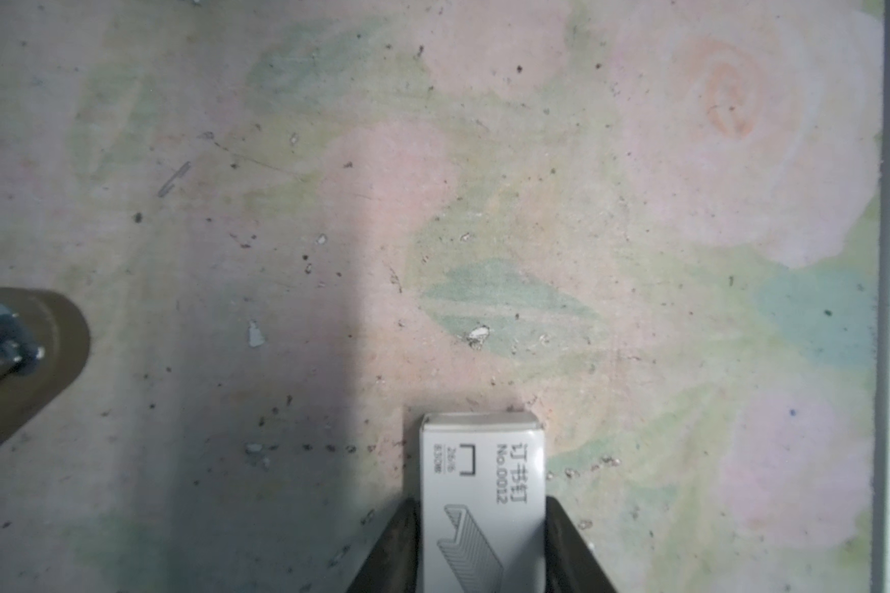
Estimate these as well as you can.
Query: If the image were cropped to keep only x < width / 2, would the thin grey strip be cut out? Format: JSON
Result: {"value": "no"}
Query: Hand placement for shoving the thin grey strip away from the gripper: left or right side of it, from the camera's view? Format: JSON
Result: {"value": "right"}
